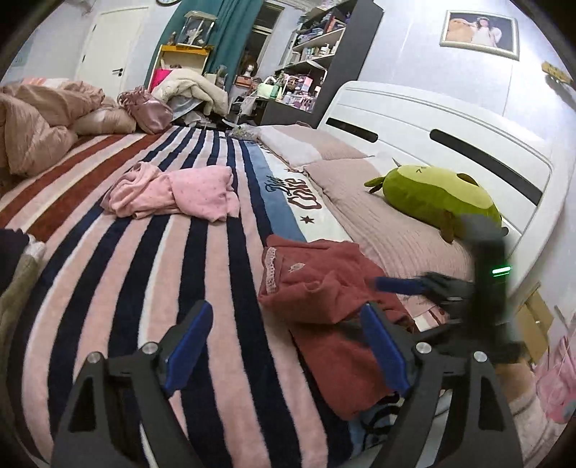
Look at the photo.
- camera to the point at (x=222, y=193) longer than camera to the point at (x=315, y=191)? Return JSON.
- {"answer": false}
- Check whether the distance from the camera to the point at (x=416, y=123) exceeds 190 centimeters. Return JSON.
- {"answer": false}
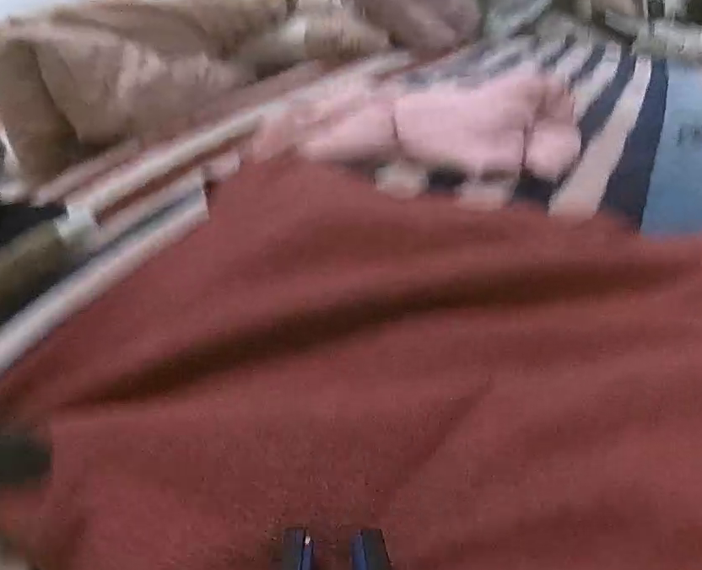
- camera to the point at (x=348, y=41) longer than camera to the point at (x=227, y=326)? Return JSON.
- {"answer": true}
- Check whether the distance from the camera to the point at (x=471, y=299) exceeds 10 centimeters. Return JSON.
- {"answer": true}
